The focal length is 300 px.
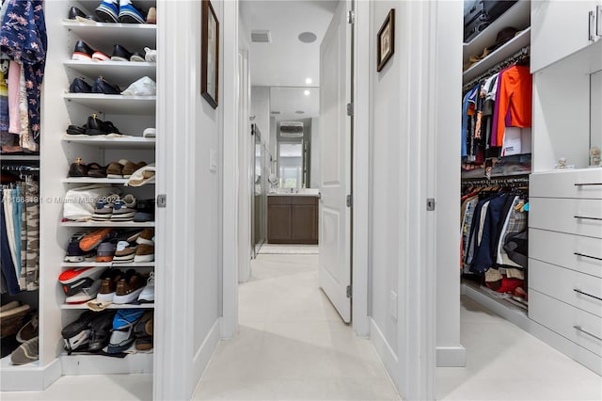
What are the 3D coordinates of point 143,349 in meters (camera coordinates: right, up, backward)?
(-0.76, -0.72, -1.42)

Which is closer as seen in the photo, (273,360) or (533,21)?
(273,360)

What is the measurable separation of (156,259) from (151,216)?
14.1 inches

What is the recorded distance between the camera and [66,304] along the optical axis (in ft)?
4.53

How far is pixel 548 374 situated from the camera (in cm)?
145

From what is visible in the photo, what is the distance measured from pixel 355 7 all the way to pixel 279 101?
3366 mm

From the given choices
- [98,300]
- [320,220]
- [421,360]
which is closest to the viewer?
[421,360]

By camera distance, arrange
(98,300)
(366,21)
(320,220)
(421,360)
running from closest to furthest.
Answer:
(421,360) < (98,300) < (366,21) < (320,220)

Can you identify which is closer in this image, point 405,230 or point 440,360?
point 405,230

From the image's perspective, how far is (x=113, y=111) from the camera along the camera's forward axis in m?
1.61

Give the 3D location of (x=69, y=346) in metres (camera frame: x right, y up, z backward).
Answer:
(-1.08, -0.68, -1.37)

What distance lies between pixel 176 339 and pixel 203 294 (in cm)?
34

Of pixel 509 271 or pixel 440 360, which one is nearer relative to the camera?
pixel 440 360

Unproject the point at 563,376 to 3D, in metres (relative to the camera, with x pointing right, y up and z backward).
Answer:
(1.28, -0.85, -1.44)

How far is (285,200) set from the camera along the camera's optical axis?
4770 mm

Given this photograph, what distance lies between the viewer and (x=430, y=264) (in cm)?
117

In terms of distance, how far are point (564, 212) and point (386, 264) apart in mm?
1077

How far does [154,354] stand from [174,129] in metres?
0.88

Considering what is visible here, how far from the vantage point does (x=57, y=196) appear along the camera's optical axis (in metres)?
1.33

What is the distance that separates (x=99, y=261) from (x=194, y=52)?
3.41 ft

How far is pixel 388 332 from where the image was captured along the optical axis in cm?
147

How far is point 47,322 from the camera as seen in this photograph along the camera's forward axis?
4.30 feet

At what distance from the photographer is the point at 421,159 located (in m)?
1.16
